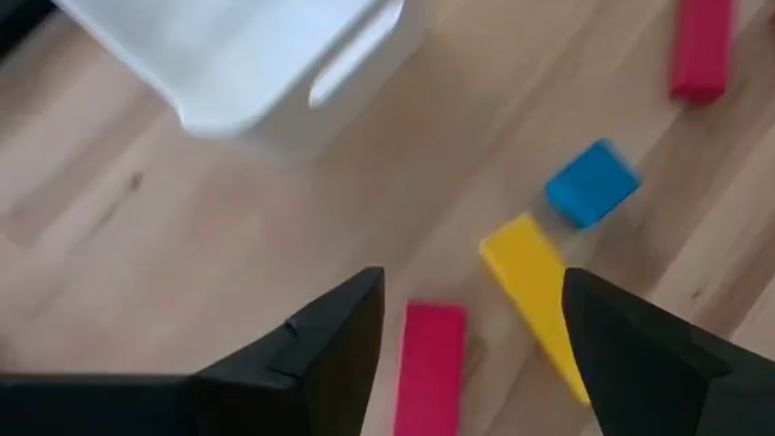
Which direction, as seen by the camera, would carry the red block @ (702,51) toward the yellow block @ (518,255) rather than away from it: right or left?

Left

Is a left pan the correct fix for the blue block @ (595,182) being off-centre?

No

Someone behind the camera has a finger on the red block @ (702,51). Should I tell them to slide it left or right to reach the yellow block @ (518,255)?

Left

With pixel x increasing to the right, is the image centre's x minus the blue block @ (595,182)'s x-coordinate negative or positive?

Negative

